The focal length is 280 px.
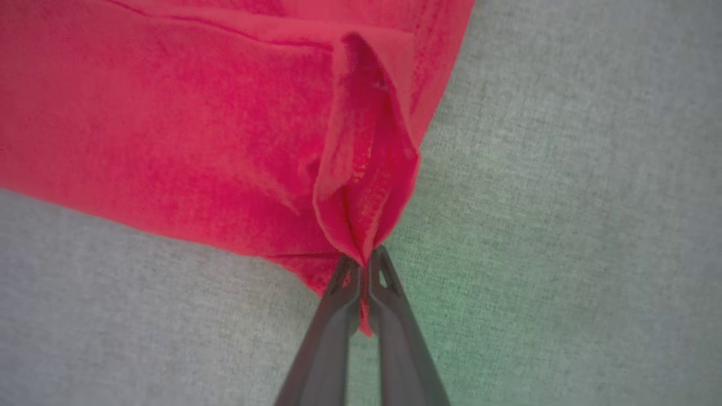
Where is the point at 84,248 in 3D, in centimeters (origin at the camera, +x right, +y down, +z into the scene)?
(-10.4, 1.7, 10.1)

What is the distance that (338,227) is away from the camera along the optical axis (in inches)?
3.69

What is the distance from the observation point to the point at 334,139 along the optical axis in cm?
9.2

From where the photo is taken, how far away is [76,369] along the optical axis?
0.106 metres

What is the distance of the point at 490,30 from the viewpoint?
104 mm

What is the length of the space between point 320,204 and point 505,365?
98 mm

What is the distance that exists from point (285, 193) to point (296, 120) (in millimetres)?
26

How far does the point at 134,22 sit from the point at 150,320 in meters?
0.109

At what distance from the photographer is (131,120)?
3.85 inches

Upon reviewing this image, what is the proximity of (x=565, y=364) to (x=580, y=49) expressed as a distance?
12.8 centimetres

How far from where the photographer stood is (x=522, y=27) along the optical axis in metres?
0.105

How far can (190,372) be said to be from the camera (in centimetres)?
10.7

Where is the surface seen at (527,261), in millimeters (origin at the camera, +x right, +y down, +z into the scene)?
(65, 23, 108)

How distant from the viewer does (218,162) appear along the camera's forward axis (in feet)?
0.323

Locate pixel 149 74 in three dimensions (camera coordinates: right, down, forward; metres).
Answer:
(-0.075, -0.046, 0.097)

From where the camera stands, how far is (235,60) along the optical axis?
0.096m

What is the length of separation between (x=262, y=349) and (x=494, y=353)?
3.59 inches

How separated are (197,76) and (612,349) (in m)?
0.195
